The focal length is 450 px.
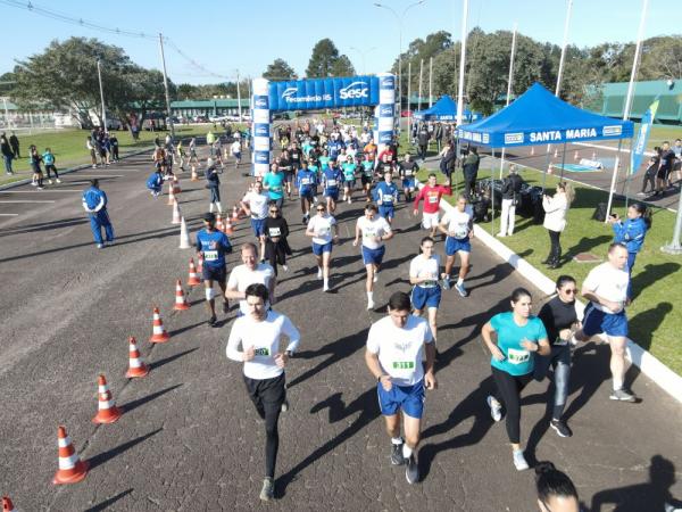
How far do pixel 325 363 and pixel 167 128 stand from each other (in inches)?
3003

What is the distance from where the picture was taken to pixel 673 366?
613 cm

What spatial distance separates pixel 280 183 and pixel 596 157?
23.9 meters

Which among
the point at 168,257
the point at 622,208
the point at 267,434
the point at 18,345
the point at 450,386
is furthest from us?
the point at 622,208

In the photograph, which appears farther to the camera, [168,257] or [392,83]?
[392,83]

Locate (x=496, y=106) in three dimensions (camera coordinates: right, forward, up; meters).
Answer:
(19.95, 58.28, 19.22)

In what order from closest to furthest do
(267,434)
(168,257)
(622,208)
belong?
(267,434)
(168,257)
(622,208)

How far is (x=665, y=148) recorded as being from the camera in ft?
52.8

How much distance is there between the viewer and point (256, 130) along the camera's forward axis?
78.2 feet

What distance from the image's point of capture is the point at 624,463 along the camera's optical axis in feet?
15.3

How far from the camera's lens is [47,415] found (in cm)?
570

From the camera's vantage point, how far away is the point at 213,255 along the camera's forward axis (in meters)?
7.80

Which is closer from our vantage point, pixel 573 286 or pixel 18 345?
pixel 573 286

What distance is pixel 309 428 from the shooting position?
5344 mm

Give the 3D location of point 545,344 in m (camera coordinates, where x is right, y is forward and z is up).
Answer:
(2.02, 4.49, -0.87)

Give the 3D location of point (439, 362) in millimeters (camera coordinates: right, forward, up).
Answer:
(1465, 6754, -1584)

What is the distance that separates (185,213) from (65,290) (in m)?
7.75

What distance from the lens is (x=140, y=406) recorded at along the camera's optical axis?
5.81 meters

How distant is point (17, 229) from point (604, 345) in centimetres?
1725

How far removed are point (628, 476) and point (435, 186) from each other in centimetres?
805

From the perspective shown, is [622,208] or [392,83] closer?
[622,208]

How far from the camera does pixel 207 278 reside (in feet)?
26.0

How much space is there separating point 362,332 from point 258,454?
310 cm
